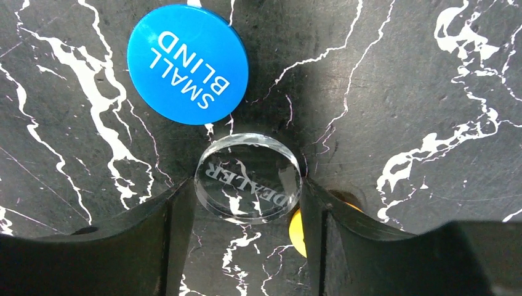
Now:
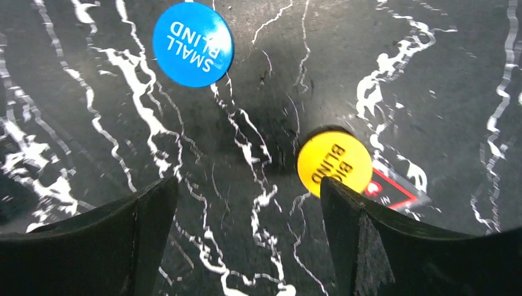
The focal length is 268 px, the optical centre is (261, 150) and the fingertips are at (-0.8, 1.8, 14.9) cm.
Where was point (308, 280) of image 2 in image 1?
out of view
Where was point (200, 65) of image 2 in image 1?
[196, 99]
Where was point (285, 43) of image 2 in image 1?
[319, 93]
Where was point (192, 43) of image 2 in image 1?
[189, 67]
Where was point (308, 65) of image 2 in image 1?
[339, 126]
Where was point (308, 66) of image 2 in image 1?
[338, 127]
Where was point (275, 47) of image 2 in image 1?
[304, 95]
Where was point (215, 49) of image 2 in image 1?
[221, 83]
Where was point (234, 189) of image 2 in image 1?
[211, 228]
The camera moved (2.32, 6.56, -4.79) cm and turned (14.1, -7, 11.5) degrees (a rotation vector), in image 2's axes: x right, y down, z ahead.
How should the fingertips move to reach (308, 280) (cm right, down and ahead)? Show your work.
In image 1: out of view, so can't triangulate
Depth by eye ≈ 23.6 cm
Right of the camera = (x − centre x) × depth ÷ focal length = (308 − 261) × 23.6 ÷ 268 = 4.1 cm
Down from the camera = (y − centre y) × depth ÷ focal length = (280 − 150) × 23.6 ÷ 268 = 11.4 cm
Offset = (right, down, depth) − fingertips = (4.1, 11.4, 23.6) − (-0.8, 1.8, 14.9) = (4.9, 9.6, 8.7) cm
Between the fingers? no
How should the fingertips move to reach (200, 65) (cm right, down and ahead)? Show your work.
In image 1: (196, 99)
Lens distortion: small
With the camera's turn undone = (196, 99) rotated by (-14.1, 7, -11.5) degrees = (228, 176)
Disparity in y = 176 − 65 = 111 px
Pixels from centre = 176 − 150 = 26 px
Depth = (focal length × move down − pixels from centre × move ahead) ÷ disparity = (268 × 6.56 − 26 × (-4.79)) ÷ 111 = (1758.08 − (-124.54)) ÷ 111 = 1882.62 ÷ 111 = 17.0 cm
Right of the camera = (x − centre x) × depth ÷ focal length = (200 − 261) × 17.0 ÷ 268 = -3.9 cm
Down from the camera = (y − centre y) × depth ÷ focal length = (65 − 150) × 17.0 ÷ 268 = -5.4 cm
Offset = (right, down, depth) − fingertips = (-3.9, -5.4, 17.0) − (-0.8, 1.8, 14.9) = (-3.1, -7.2, 2.1) cm
Between the fingers? no
